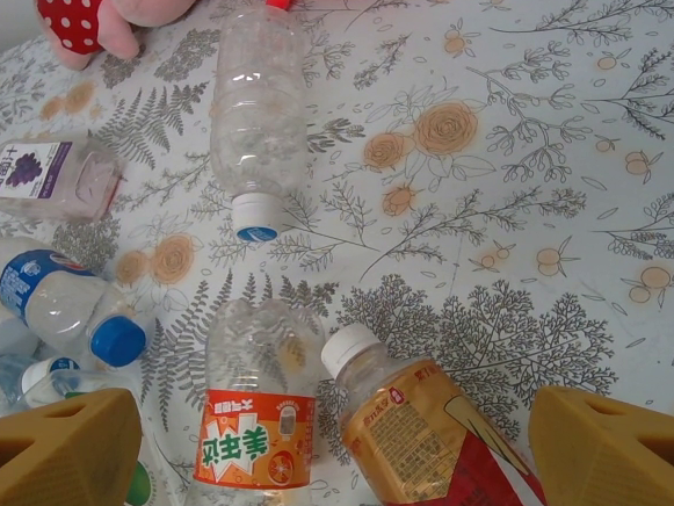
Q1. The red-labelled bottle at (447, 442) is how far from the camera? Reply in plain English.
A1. The red-labelled bottle at (447, 442) has a depth from the camera of 7.0 inches.

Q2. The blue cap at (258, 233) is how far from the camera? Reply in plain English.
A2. The blue cap at (258, 233) has a depth from the camera of 11.0 inches.

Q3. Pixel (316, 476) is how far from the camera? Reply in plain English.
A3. Pixel (316, 476) has a depth from the camera of 9.8 inches.

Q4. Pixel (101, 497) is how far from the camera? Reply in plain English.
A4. Pixel (101, 497) has a depth from the camera of 3.2 inches.

